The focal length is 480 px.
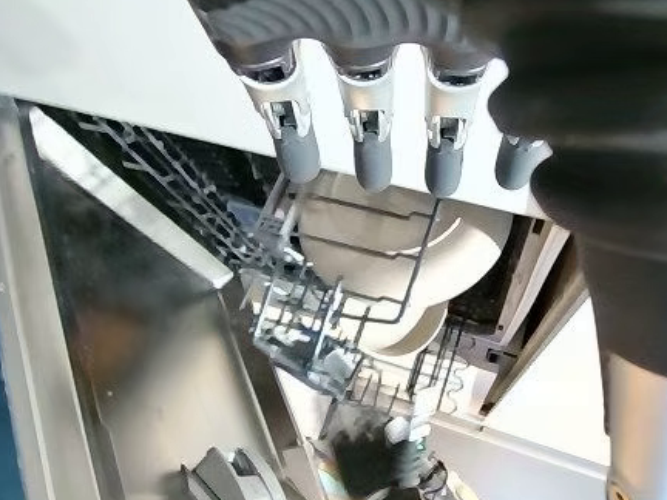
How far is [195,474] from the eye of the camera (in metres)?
0.52

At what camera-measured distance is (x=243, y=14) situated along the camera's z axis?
9.1 cm

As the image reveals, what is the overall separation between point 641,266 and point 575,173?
0.02m

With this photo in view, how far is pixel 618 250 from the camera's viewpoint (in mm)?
67

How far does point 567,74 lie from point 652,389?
2.32 inches

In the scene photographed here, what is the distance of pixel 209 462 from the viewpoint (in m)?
0.54

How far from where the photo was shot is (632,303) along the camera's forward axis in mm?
72

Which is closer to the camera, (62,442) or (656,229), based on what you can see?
(656,229)

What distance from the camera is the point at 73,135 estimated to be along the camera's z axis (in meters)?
0.58

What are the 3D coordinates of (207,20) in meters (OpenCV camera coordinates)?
(-0.023, -0.042, 0.098)

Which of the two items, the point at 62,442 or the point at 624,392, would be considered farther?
the point at 62,442

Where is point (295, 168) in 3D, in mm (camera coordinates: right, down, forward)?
(-13, -29, 182)

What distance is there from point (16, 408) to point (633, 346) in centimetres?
37.1

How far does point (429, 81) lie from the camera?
145 millimetres

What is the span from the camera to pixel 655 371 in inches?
3.01

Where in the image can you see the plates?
(391, 235)

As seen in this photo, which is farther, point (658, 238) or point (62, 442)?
point (62, 442)

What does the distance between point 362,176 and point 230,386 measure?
60.3 centimetres
